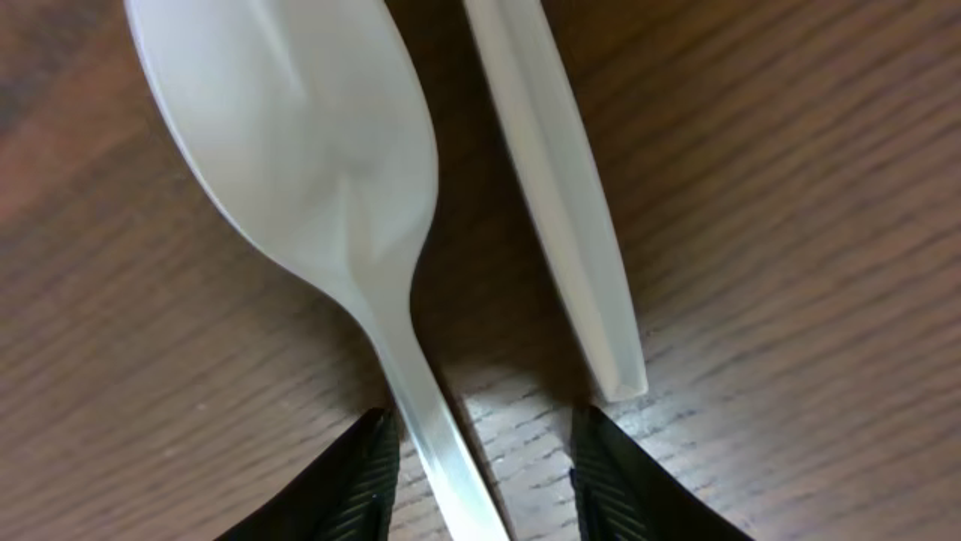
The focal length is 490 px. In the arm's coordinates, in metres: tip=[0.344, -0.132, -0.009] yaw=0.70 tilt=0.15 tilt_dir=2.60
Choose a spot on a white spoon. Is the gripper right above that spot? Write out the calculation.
White spoon: pixel (281, 75)
Where the gripper would land: (476, 434)
Error right in the image ≈ -0.028 m
Error up in the image ≈ 0.067 m
Image right, in the arm's axes = (cos(yaw), sin(yaw)) = (cos(0.70), sin(0.70)) = (0.765, 0.644)
Image up, in the arm's axes = (-sin(yaw), cos(yaw)) = (-0.644, 0.765)
Move = error right × image right + error up × image up = -0.028 × (0.765, 0.644) + 0.067 × (-0.644, 0.765) = (-0.065, 0.033) m
Target = tip + move = (0.344, -0.132) + (-0.065, 0.033) = (0.279, -0.099) m
Distance to move = √((-0.065)² + 0.033²) = 0.073 m
Lined up (within 0.02 m)? 0.073 ≥ 0.02, so no
